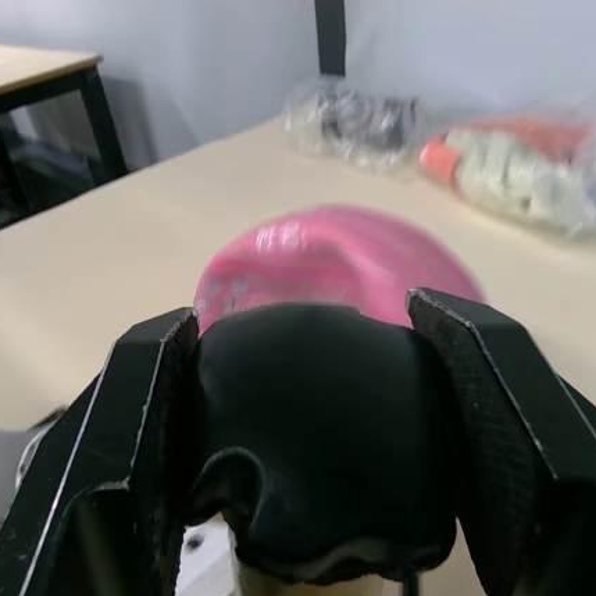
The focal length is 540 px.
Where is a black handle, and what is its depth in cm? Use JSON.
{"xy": [320, 428], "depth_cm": 6.6}
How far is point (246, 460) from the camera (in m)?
0.064
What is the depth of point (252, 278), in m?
0.316
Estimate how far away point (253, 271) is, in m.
0.314
